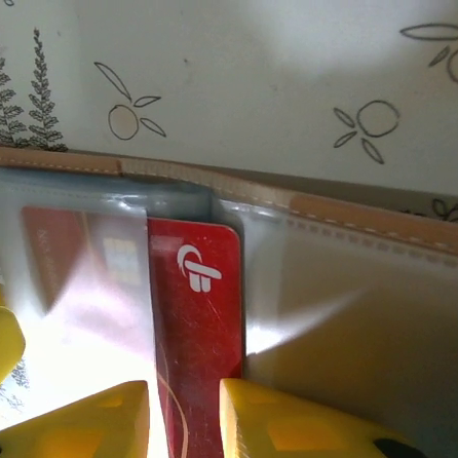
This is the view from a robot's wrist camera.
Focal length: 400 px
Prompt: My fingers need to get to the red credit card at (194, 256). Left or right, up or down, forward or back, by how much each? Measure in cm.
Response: 0.2 cm right / 3.5 cm up / 0.3 cm forward.

